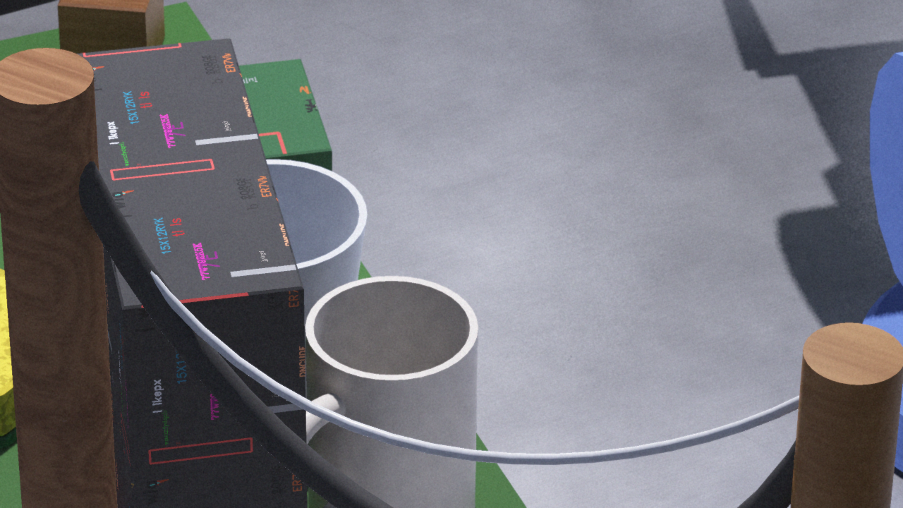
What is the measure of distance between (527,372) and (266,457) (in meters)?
0.30

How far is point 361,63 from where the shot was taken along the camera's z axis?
5.783 feet

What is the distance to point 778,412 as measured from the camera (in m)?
0.95

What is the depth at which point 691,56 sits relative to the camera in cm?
177.1

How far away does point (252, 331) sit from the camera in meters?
1.26

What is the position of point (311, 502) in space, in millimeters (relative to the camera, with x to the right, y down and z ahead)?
(-55, 97, 1480)

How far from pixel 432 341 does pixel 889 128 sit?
7.79 inches

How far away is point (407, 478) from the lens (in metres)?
1.44

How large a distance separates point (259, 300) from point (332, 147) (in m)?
0.46

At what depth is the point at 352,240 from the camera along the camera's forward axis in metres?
1.48

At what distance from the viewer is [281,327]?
49.50 inches

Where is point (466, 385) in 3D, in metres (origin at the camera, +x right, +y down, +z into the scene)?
(0.006, 0.050, 1.438)

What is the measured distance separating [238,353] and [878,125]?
35.1 cm

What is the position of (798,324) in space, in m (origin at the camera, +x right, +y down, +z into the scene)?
(0.146, 0.030, 1.602)

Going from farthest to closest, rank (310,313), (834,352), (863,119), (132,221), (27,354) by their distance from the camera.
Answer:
(863,119) > (310,313) > (132,221) > (27,354) > (834,352)

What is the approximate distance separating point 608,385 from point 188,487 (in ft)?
1.05

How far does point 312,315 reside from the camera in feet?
4.75

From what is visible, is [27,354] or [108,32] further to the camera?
[108,32]

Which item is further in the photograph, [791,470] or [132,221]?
[132,221]

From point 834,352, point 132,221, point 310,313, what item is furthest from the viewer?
point 310,313

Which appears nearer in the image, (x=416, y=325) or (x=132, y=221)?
(x=132, y=221)

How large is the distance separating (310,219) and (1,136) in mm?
508

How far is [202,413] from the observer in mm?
1272
